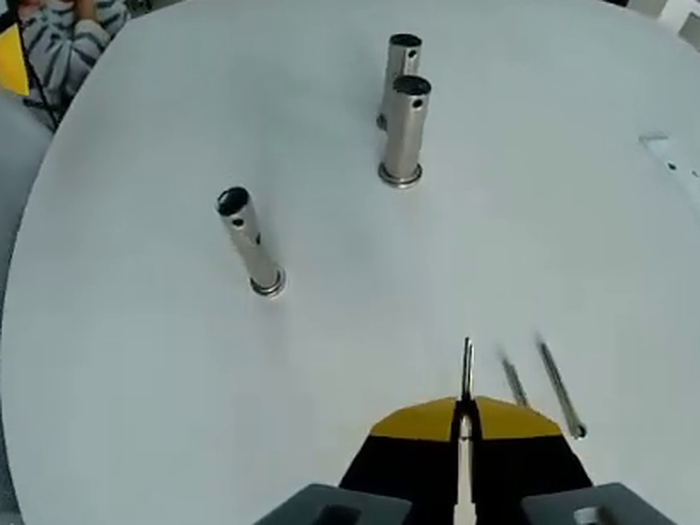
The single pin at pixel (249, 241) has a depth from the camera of 5.5 inches.
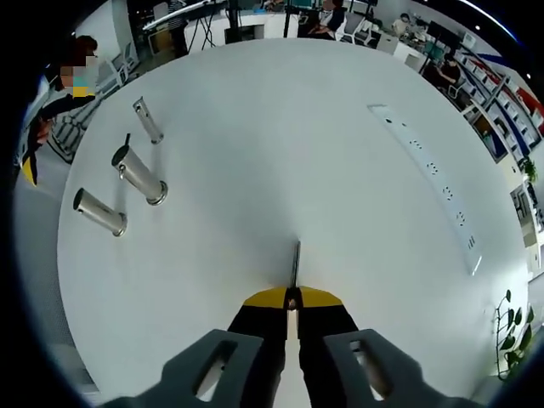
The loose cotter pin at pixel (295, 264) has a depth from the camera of 5.2 inches.
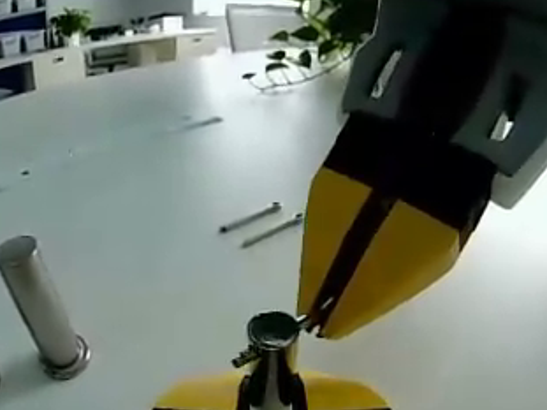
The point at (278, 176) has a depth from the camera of 12.8 inches.
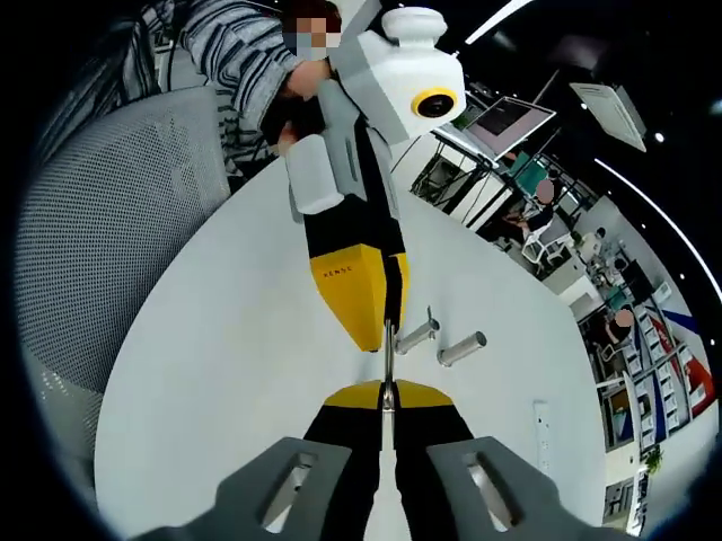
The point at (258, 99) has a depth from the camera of 4.3 inches.
